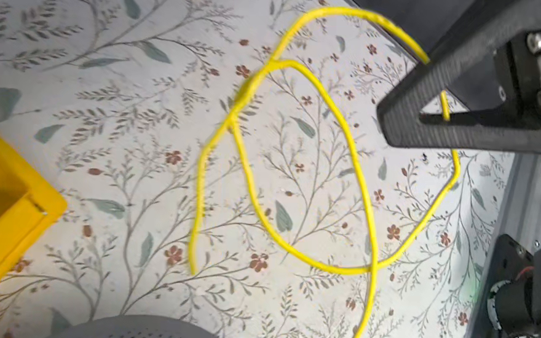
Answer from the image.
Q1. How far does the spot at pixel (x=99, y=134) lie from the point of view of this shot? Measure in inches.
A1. 17.2in

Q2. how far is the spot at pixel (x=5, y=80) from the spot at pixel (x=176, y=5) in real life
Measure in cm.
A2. 17.6cm

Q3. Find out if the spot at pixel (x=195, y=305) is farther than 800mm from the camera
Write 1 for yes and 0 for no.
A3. 0

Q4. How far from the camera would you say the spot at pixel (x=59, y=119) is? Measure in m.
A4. 0.434m

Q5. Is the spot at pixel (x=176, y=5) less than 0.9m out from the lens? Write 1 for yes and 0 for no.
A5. 1

